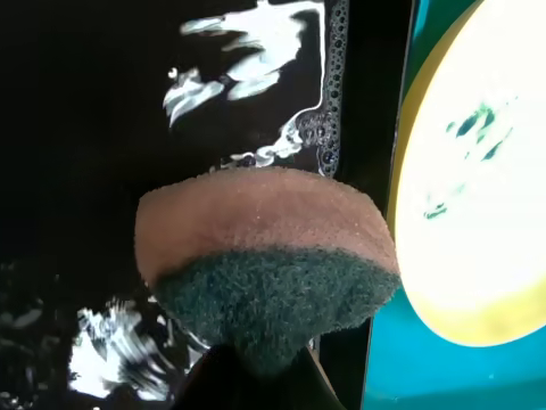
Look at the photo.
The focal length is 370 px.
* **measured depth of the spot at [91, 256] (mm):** 145
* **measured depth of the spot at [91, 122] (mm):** 132
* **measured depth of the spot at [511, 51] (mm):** 176
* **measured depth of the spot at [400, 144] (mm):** 163
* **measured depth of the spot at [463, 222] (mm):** 200
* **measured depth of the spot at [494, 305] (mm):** 226
